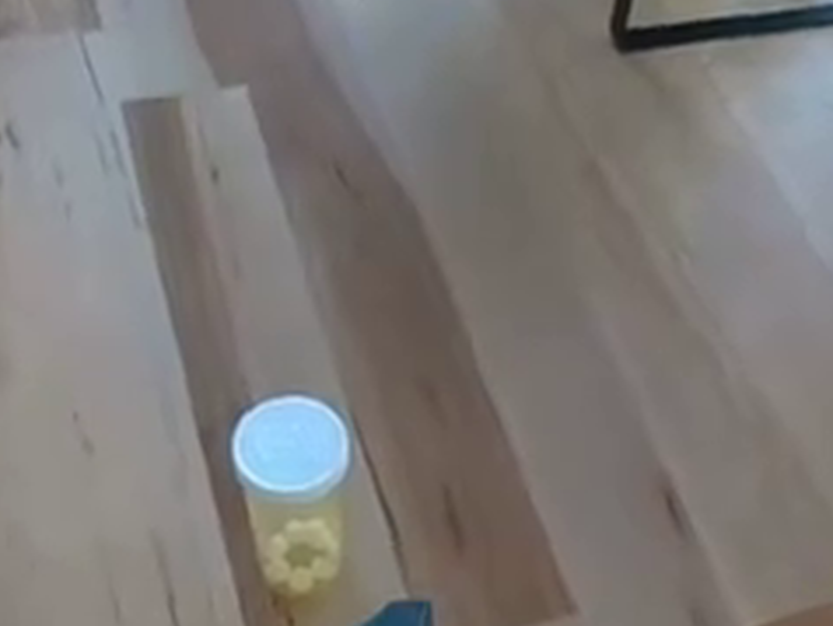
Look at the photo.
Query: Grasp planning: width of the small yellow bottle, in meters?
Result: 0.02m
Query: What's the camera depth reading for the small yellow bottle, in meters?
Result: 0.27m
